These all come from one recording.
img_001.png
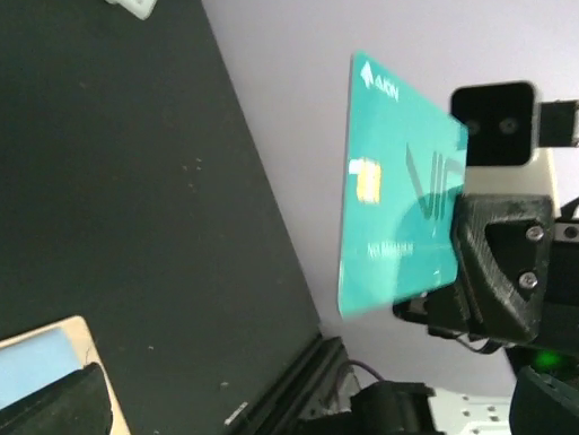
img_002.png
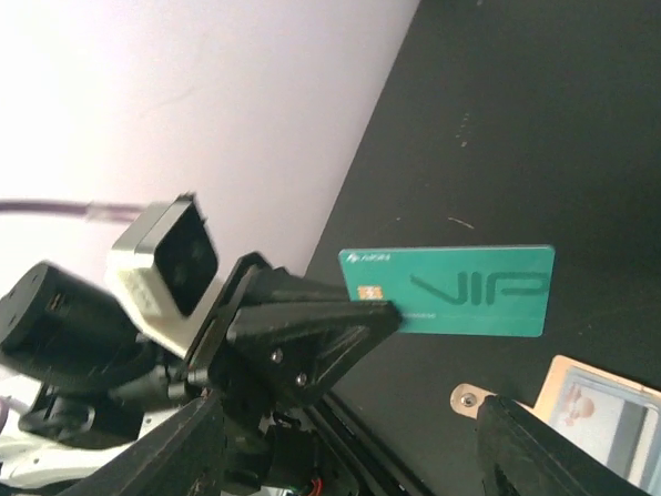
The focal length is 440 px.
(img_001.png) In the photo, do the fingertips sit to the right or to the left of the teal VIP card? left
